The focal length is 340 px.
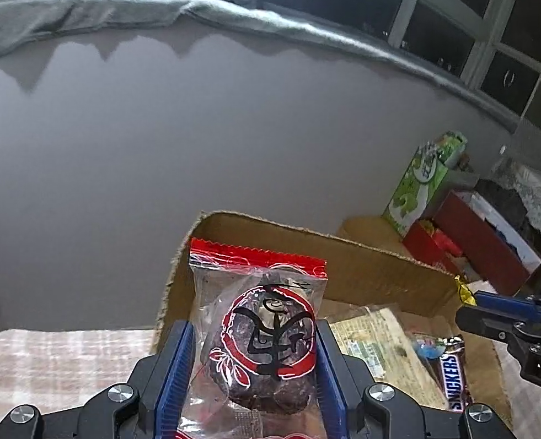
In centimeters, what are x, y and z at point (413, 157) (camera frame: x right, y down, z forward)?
(38.6, -17.0, 85.3)

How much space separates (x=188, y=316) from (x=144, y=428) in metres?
0.186

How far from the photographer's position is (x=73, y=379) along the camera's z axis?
0.181m

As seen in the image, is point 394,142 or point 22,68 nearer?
point 22,68

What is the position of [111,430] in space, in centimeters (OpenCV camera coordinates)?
(-3.4, 4.6, 5.8)

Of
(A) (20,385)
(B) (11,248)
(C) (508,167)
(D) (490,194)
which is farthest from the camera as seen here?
(C) (508,167)

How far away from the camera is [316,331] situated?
0.108 meters

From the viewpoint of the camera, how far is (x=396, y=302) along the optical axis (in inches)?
12.13

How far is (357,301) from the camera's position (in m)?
0.308

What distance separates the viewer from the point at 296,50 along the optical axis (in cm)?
55.2

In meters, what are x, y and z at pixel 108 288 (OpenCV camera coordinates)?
(-0.384, 0.162, 0.729)

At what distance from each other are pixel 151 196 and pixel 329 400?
1.977 feet

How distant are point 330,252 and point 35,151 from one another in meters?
0.507

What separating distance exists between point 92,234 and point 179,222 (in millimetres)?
185

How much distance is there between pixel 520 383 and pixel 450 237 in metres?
0.577

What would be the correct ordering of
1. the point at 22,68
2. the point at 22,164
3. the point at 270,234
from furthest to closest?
the point at 22,164
the point at 22,68
the point at 270,234

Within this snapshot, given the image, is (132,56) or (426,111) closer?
(132,56)

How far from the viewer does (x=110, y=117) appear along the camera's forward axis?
49.7 centimetres

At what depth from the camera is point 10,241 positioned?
543 millimetres

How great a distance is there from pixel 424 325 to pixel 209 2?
52.6cm

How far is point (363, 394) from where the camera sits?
7.6cm

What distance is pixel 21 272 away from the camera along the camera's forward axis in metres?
0.596

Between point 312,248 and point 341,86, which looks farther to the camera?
point 341,86
